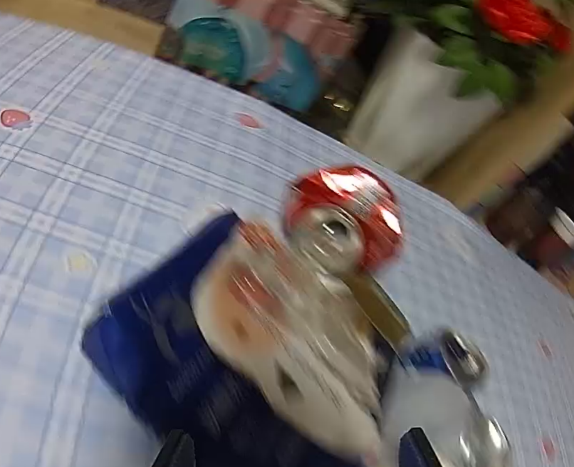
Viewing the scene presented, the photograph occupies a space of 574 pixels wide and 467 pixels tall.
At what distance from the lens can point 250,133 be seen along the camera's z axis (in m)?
0.42

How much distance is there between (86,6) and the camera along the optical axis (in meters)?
0.53

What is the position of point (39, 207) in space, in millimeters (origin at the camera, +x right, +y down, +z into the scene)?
(-152, -23, 241)

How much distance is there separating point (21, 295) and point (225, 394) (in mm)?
120

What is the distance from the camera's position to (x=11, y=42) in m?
0.34

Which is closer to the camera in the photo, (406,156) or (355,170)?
(355,170)

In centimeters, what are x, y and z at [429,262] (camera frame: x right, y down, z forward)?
(14.7, 2.6, 43.7)

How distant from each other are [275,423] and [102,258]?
0.14 meters

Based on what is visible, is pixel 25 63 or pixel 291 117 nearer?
pixel 25 63

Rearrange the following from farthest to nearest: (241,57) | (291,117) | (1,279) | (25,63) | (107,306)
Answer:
(291,117), (241,57), (25,63), (1,279), (107,306)

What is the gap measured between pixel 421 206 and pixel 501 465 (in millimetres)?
334

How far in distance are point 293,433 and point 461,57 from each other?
15.21 inches

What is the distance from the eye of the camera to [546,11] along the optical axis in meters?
0.44

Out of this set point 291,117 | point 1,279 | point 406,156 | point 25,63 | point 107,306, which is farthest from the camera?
point 406,156

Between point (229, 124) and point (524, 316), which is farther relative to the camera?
point (524, 316)

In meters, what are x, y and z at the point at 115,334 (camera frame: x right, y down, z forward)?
(-0.072, 0.040, 0.170)

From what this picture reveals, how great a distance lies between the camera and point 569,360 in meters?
0.51

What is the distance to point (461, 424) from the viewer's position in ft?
0.79

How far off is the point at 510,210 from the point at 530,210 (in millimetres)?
38

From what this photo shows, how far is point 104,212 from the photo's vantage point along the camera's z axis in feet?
0.87

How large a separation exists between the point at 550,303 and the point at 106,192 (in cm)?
62.6

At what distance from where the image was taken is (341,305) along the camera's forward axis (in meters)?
0.24

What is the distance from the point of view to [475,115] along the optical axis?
1.660 ft
